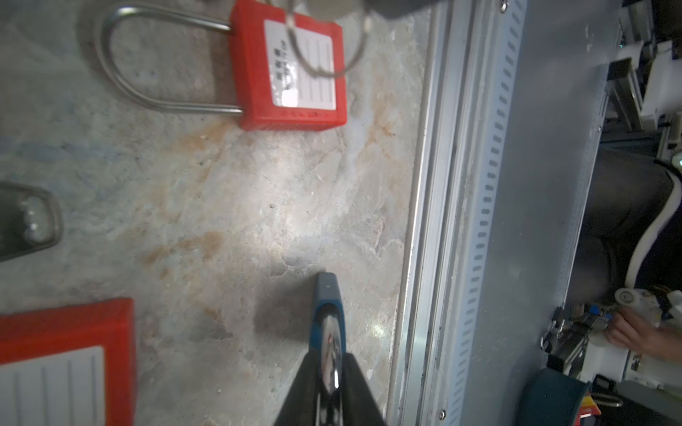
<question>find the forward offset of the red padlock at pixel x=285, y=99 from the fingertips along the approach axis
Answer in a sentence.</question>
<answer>The approach-axis offset between the TCP and the red padlock at pixel x=285, y=99 is 44 mm.</answer>
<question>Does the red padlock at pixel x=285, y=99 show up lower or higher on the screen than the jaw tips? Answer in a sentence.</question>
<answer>In the picture, the red padlock at pixel x=285, y=99 appears higher than the jaw tips.</answer>
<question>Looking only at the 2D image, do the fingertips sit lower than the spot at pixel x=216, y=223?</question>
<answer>Yes.</answer>
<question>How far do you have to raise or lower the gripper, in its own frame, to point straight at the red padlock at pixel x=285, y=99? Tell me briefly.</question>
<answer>It's 87 mm up in the gripper's frame.</answer>
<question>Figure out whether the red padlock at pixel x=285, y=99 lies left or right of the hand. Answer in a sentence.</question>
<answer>Relative to the end effector, the red padlock at pixel x=285, y=99 falls on the left.</answer>
